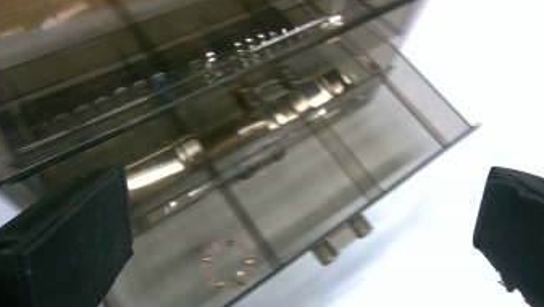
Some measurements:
Answer this for the image: the drawer at (267, 181) closer to the camera than the small knob at (341, 239)?
Answer:
nope
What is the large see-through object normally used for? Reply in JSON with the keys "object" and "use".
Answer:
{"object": "clear drawer organizer", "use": "storing and sorting small items"}
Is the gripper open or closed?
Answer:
The gripper is open.
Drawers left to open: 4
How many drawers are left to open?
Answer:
4 drawers
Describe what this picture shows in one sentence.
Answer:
A blurry view between two dark gripper fingers shows a clear plastic organizer with see-through drawers holding small shiny items, on a white surface.
